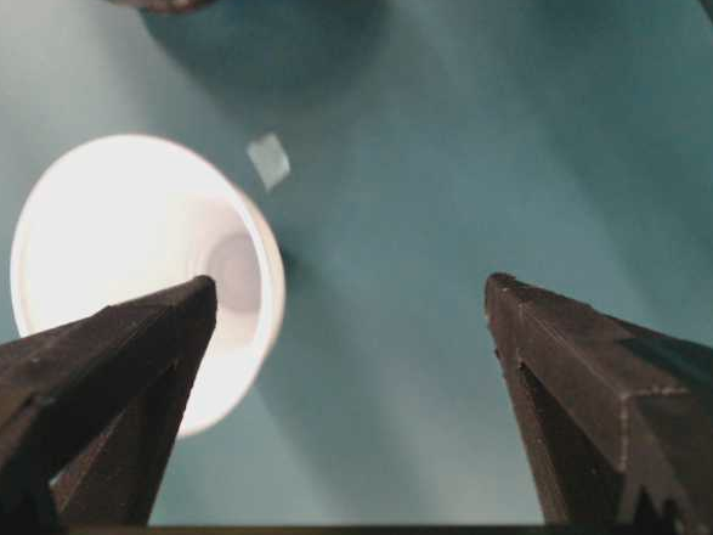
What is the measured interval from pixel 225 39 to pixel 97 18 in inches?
2.14

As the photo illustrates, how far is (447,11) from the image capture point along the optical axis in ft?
0.869

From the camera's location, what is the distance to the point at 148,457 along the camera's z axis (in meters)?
0.104

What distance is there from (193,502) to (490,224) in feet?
0.503

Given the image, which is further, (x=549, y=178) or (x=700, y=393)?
(x=549, y=178)

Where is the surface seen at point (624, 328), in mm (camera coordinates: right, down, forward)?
(31, 7, 87)

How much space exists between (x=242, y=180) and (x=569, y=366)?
0.707ft

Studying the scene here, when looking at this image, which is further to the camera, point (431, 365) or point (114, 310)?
point (431, 365)

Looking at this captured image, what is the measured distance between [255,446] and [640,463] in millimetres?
232

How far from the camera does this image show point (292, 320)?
27.9 centimetres

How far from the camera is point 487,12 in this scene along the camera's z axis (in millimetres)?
262

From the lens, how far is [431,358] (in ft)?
0.875

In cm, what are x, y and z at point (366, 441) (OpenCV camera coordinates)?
(0.3, 6.3, 27.2)

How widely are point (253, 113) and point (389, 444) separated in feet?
0.427

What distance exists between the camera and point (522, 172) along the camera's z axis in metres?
0.259

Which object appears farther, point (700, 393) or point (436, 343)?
point (436, 343)

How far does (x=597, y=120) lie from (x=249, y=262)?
130 millimetres

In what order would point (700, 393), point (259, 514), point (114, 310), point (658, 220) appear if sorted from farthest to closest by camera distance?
1. point (259, 514)
2. point (658, 220)
3. point (114, 310)
4. point (700, 393)

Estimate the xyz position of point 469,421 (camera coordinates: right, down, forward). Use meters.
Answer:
(0.039, 0.054, 0.264)

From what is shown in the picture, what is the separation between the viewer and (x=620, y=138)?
25.2cm

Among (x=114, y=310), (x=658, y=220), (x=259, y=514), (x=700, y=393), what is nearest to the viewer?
(x=700, y=393)

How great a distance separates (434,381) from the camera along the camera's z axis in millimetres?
267

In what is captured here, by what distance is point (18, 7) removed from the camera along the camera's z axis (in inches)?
12.04
